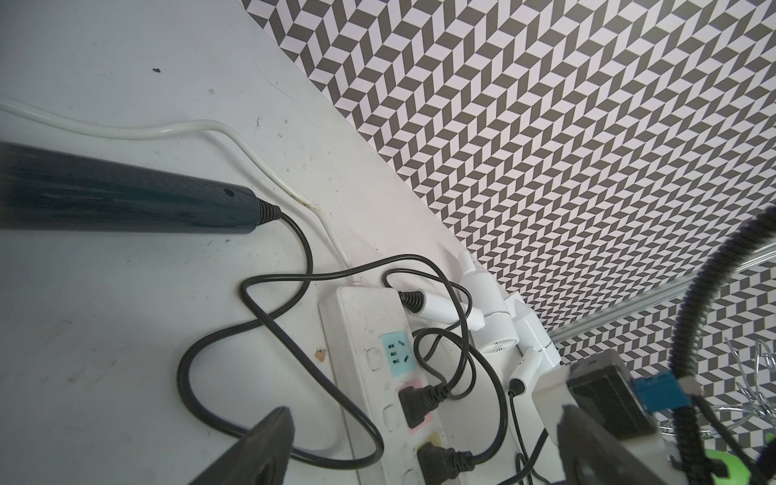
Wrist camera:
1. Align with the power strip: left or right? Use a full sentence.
Relative to the gripper, the power strip is on the left.
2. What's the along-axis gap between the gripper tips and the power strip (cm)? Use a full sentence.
Measured along the approach axis, the fingertips are short of the power strip by 11.8 cm.
